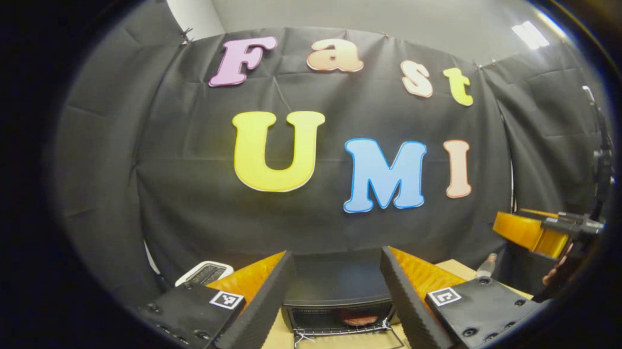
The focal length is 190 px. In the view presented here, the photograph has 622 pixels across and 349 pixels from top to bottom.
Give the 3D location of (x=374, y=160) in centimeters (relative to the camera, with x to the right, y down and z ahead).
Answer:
(23.8, -6.1, 67.6)

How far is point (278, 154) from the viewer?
0.671 meters

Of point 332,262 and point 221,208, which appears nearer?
point 332,262

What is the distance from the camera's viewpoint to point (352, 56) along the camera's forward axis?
699 millimetres

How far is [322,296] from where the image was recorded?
358mm

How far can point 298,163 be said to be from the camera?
653mm

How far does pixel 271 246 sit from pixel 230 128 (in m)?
0.525

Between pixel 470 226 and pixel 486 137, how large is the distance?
0.561 meters

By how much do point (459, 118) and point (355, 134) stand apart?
0.608 meters

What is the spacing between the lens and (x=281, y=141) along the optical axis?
2.215 feet

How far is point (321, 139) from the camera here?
0.677 m

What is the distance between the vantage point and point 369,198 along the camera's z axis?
2.183 ft

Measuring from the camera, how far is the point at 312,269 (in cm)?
49.8

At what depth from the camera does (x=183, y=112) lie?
650 mm

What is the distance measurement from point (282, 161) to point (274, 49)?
24.31 inches

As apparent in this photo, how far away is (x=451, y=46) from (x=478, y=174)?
1550 millimetres

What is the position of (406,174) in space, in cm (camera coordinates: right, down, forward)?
(37.3, 0.2, 67.7)

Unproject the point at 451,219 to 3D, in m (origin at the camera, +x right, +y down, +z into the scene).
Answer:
(0.636, 0.249, 0.671)

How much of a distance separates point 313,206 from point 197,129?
0.575 meters

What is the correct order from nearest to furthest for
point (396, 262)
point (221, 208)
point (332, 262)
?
1. point (396, 262)
2. point (332, 262)
3. point (221, 208)

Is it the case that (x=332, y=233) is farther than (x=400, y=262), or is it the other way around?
(x=332, y=233)

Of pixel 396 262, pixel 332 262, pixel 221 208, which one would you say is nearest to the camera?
pixel 396 262

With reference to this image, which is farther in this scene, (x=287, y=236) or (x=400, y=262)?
(x=287, y=236)
